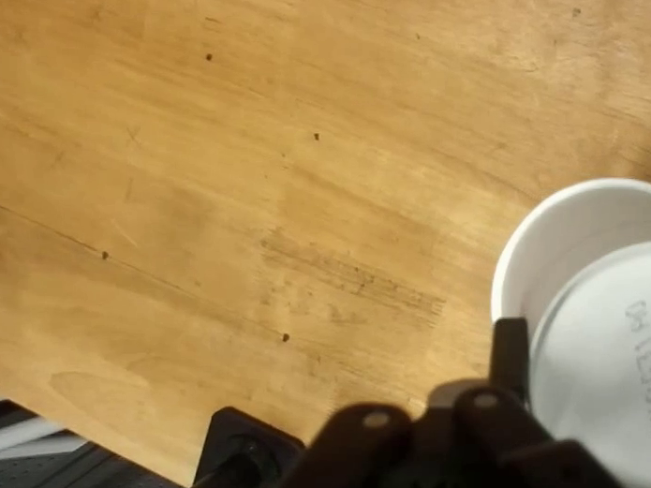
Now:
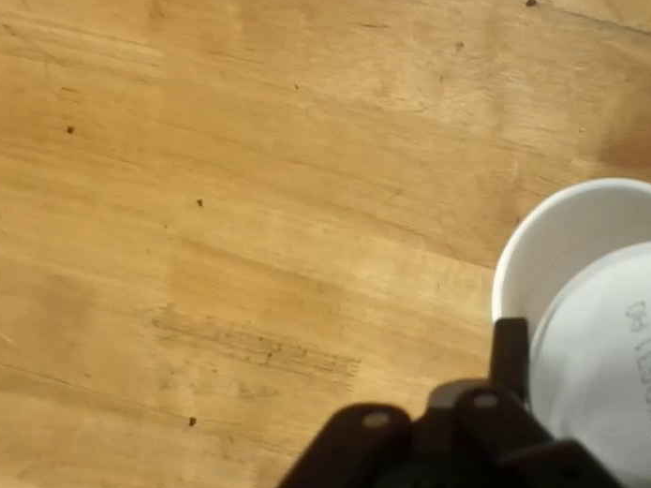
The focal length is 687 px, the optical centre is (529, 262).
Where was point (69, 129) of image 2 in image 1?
[208, 56]
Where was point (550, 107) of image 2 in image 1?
out of view
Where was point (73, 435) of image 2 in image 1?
[179, 336]
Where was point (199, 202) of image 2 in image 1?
[315, 136]
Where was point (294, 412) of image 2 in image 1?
[379, 341]
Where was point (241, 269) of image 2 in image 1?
[346, 202]
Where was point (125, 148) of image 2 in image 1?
[256, 79]
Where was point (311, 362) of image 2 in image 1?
[400, 297]
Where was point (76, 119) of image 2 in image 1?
[215, 47]
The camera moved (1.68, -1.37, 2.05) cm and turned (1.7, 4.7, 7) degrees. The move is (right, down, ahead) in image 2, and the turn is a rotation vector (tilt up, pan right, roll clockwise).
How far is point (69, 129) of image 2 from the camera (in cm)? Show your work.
Same point in image 1: (208, 56)
Lens distortion: small
With the camera's turn undone = (208, 56) rotated by (-1.7, -4.7, -7) degrees = (117, 115)
Shift in x = 117 - 69 = 48 px
Pixels from centre = 117 - 529 = -412 px
Depth = (focal length * move right - pixels from centre * move ahead) / shift = (687 * 1.68 - (-412) * 2.05) / 48 = (1154.16 - (-844.6)) / 48 = 1998.76 / 48 = 41.6 cm
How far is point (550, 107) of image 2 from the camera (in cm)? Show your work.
Same point in image 1: out of view, so can't triangulate
Depth ≈ 39.3 cm
